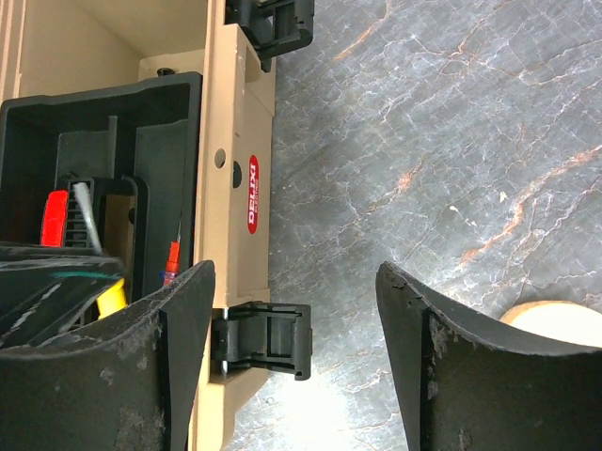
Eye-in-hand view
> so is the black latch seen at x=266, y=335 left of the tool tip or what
Yep.
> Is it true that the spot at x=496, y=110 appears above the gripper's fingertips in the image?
Yep.
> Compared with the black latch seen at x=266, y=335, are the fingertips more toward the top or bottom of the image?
Top.
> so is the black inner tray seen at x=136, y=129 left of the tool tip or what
Yep.
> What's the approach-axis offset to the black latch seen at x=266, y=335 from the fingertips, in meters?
About 0.034 meters.
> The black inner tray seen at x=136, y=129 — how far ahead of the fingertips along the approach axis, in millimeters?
About 206 millimeters.
